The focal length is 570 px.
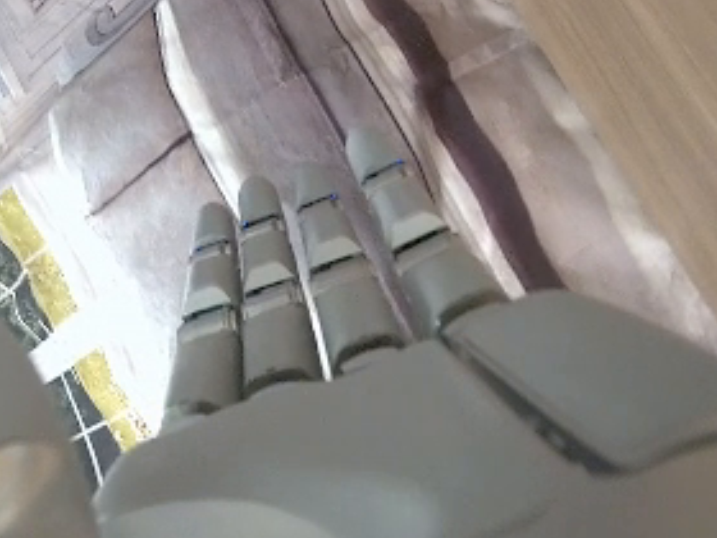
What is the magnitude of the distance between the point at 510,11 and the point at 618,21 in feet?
0.59

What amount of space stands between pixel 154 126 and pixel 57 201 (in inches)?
5.40

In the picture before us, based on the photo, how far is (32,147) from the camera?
22.59 inches

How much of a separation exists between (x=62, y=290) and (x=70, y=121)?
0.17 meters

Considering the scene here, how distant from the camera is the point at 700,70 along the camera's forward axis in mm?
366

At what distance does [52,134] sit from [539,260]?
1.636 feet

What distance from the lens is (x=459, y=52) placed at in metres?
0.56

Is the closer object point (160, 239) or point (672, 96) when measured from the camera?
point (672, 96)

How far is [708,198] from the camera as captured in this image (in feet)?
1.44

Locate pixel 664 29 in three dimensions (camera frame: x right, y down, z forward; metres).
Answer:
(0.167, -0.127, 0.376)

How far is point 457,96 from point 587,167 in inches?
4.84

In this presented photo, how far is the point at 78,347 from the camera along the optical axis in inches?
23.08

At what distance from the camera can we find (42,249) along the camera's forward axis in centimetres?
57.4

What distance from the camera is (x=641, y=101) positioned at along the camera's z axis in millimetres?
446

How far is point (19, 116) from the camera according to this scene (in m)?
0.65

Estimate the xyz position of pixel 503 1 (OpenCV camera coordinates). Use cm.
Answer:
(12.6, -23.0, 57.5)

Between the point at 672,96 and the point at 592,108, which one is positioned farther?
the point at 592,108

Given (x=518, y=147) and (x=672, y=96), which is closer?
(x=672, y=96)

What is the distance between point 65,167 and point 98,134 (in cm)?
5.1

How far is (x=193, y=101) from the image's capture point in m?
0.53

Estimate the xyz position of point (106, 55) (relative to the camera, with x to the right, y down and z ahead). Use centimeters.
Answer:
(-27.3, -21.4, 57.2)
